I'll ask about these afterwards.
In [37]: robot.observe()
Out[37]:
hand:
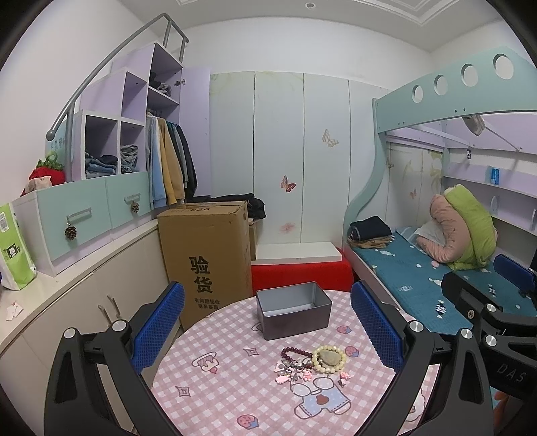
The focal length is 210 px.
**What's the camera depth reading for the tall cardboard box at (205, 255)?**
Close to 102.0 cm.

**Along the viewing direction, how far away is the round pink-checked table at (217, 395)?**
24.6 cm, roughly.

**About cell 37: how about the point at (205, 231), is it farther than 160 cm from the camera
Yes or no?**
No.

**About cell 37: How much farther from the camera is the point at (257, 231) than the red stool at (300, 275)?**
Around 29.6 cm, I think.

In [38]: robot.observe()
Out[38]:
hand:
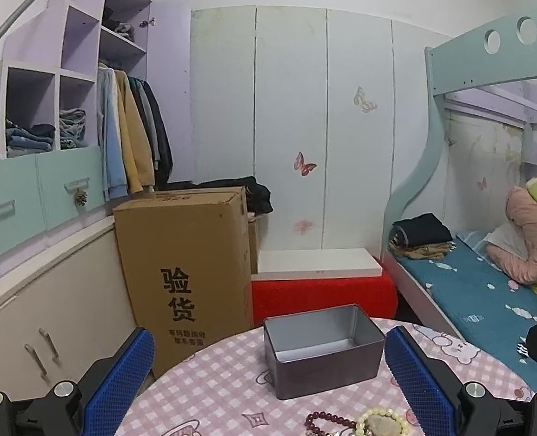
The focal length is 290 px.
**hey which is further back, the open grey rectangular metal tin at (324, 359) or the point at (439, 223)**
The point at (439, 223) is more distant.

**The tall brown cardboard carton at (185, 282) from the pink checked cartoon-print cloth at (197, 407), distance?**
Around 71.1 cm.

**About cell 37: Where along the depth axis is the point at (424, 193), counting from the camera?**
164.1 cm, roughly.

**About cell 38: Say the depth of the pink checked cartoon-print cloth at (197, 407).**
Depth: 29.4 cm.

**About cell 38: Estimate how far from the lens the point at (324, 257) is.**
158.4 cm from the camera.

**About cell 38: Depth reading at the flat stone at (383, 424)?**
Around 24.8 cm.

